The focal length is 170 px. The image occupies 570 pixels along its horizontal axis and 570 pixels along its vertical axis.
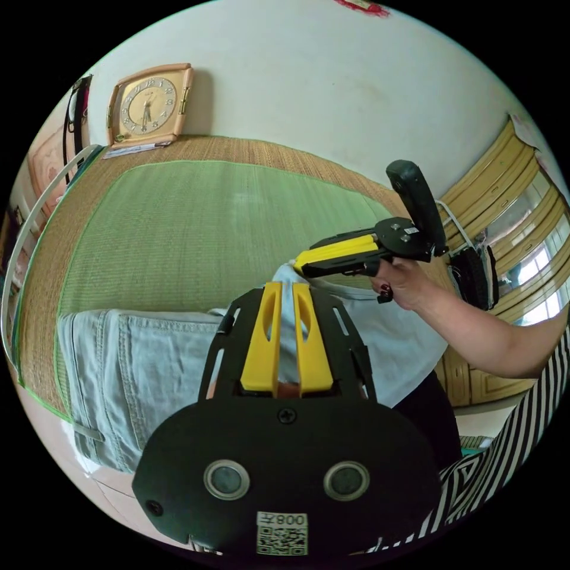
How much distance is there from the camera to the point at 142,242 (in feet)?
1.03

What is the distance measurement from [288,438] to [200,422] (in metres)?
0.03

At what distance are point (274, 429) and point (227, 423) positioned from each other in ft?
0.05

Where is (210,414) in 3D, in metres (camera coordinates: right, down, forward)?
(-0.028, 0.044, 0.045)

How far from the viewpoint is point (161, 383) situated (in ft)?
0.66

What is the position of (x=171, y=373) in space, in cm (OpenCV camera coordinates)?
(-19.5, 13.9, 21.6)

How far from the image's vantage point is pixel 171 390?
0.20 metres

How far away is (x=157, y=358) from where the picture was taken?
8.47 inches

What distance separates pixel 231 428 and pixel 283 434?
0.02 m

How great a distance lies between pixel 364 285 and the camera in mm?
482

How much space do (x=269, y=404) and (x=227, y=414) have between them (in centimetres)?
1.6

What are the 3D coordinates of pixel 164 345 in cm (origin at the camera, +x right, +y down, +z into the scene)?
(-21.3, 9.4, 23.0)

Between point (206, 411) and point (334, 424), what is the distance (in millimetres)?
45

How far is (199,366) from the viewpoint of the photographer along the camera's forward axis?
0.24m

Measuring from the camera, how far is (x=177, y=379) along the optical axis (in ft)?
0.71

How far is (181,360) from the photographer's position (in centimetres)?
23.1

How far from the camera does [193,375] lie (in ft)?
0.75
